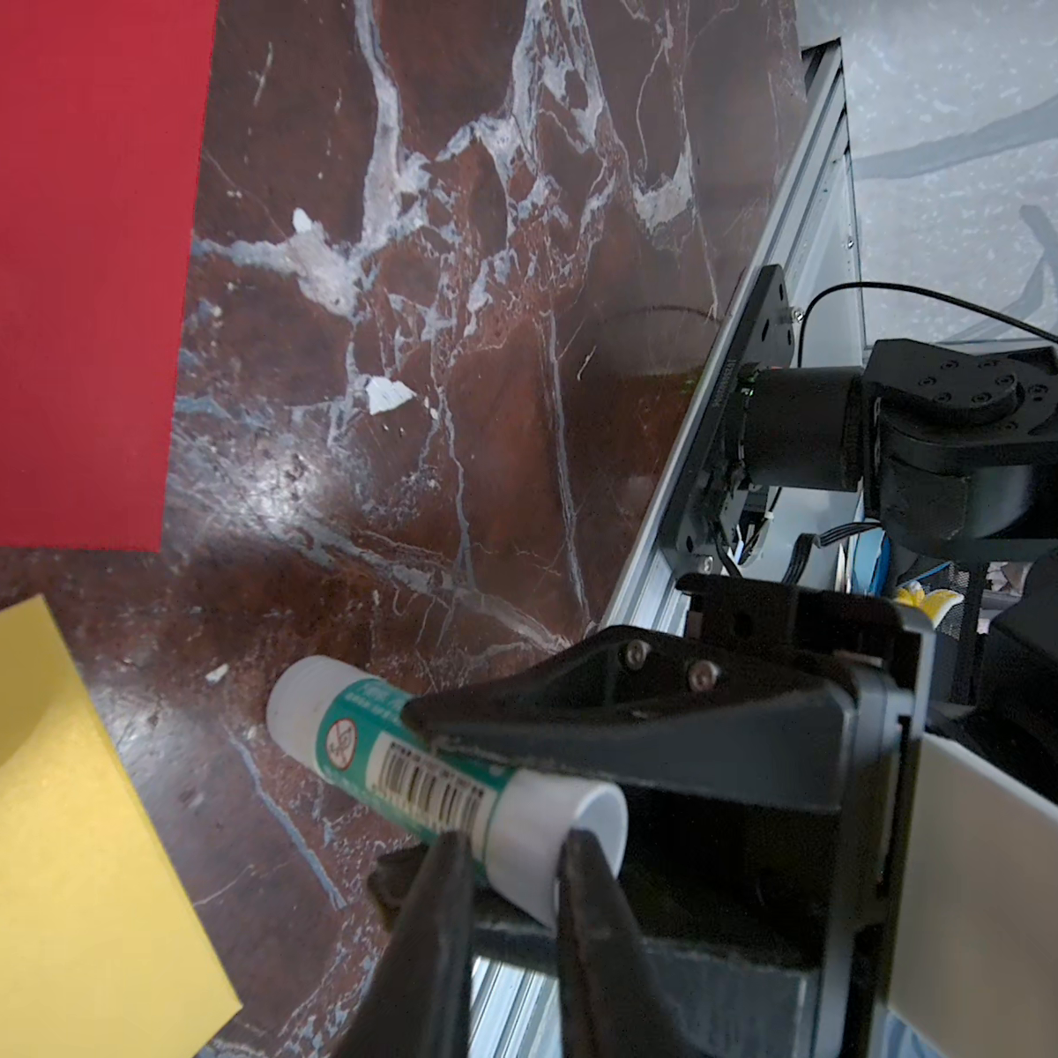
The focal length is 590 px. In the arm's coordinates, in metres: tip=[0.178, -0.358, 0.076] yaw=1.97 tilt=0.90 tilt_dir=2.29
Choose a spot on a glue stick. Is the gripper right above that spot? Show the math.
Glue stick: pixel (343, 739)
Going straight down, the gripper lands at: (382, 776)
Offset right in the picture ≈ 0.002 m
Offset up in the picture ≈ 0.001 m
Picture right, in the arm's axes = (cos(yaw), sin(yaw)) = (cos(1.97), sin(1.97)) = (-0.389, 0.921)
Picture up, in the arm's axes = (-sin(yaw), cos(yaw)) = (-0.921, -0.389)
Move = offset right × picture right + offset up × picture up = 0.002 × (-0.389, 0.921) + 0.001 × (-0.921, -0.389) = (-0.002, 0.001) m
New position = tip + move = (0.178, -0.358) + (-0.002, 0.001) = (0.176, -0.357) m
Length of the move = √((-0.002)² + 0.001²) = 0.002 m
Lined up (within 0.02 m)? 0.002 < 0.02, so yes
